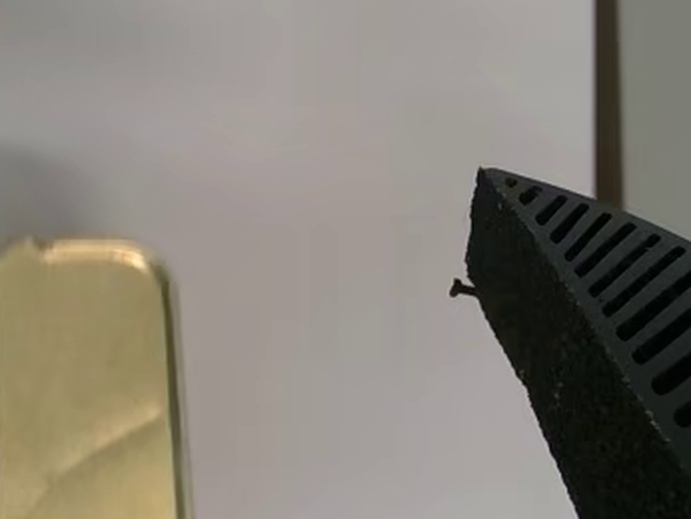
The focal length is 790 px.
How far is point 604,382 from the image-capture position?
0.281 feet

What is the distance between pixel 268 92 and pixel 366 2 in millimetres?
62

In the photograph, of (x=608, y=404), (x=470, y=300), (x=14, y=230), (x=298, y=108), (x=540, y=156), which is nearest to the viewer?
(x=608, y=404)

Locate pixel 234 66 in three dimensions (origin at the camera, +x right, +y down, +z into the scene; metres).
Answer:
(-0.039, -0.067, 0.267)

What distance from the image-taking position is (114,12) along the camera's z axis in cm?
24.5

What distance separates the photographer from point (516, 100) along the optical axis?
0.340 metres

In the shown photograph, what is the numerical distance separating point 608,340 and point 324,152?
0.205 m

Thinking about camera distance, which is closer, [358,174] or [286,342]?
[286,342]

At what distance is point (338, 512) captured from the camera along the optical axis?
265mm

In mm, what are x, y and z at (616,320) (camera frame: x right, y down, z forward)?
(29, 6, 88)

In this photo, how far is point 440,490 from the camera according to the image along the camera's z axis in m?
0.289

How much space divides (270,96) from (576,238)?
0.620 ft

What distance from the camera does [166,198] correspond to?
24.7cm

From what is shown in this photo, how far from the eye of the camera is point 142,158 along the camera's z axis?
0.244m

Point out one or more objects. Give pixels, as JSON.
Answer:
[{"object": "can", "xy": [82, 460]}]

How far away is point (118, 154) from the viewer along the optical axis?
0.786 feet

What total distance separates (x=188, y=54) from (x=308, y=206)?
6.7 cm

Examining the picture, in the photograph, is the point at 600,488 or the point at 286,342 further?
the point at 286,342
